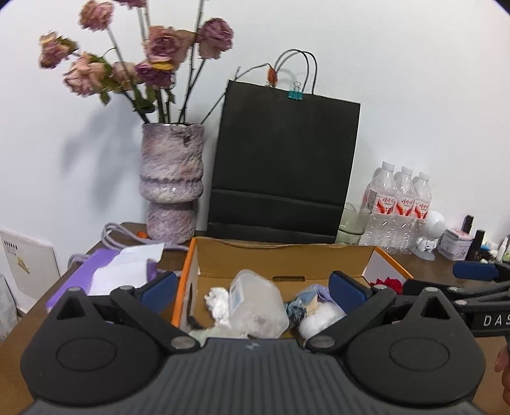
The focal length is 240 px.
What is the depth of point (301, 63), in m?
0.45
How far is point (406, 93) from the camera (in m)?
0.46
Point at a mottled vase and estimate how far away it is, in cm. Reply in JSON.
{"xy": [172, 167], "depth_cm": 40.5}
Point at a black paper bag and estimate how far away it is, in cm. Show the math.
Pixel: (286, 153)
Edges: (215, 157), (349, 180)
Size in the image = √((349 − 215)² + (180 − 157)²) = 136 px
True size ≈ 24.9 cm
Depth = focal length × true size ÷ size in the image = 240 × 24.9 ÷ 136 = 43.9 cm
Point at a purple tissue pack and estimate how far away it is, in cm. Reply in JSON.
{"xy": [80, 278], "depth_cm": 21.2}
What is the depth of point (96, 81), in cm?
26.2
